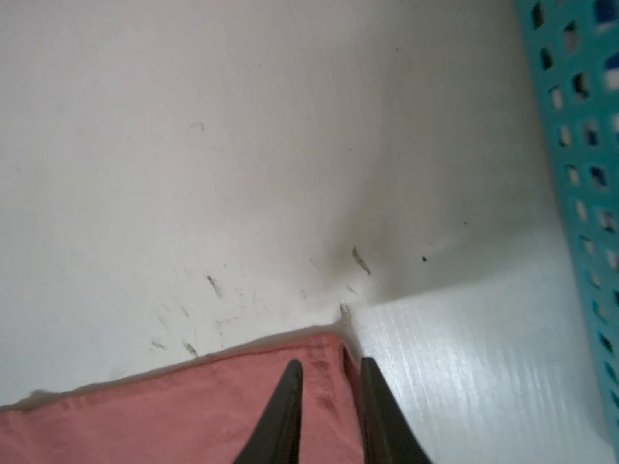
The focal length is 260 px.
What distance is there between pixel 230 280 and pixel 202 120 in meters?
0.069

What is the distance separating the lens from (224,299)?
129mm

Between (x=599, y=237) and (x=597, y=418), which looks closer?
(x=599, y=237)

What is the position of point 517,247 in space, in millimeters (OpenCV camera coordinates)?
(81, 6, 96)

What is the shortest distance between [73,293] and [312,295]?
0.130 meters

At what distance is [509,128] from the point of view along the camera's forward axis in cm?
8.9

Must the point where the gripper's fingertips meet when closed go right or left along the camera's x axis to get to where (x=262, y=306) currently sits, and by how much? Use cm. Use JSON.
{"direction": "left", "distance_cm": 2.7}

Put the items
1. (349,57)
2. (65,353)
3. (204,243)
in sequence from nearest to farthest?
(349,57)
(204,243)
(65,353)

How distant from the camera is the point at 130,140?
0.125m

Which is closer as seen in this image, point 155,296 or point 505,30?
point 505,30

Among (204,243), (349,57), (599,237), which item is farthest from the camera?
(204,243)

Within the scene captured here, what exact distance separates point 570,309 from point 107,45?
0.220 m

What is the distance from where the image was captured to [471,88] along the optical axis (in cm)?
9.0

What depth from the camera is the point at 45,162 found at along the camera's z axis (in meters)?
0.137

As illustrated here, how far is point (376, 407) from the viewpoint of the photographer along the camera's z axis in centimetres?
7.0

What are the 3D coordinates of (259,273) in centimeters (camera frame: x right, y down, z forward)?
(-2.3, 1.8, 12.3)

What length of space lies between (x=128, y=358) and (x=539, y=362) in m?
0.198

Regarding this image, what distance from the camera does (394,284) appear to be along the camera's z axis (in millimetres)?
109

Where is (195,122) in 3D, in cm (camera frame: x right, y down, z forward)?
(-4.9, -4.5, 11.6)

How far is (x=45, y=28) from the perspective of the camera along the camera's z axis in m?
0.124

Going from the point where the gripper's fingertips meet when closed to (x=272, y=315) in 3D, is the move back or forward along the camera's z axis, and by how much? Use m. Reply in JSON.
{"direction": "forward", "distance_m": 0.030}

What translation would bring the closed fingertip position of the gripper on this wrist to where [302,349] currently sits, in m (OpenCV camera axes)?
(-0.009, 0.002, 0.027)

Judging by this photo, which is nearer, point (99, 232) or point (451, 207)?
point (451, 207)

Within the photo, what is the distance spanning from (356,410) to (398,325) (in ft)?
0.148

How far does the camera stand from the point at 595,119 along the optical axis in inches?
2.40

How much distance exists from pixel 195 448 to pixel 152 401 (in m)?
0.034

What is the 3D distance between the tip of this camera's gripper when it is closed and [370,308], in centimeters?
3.3
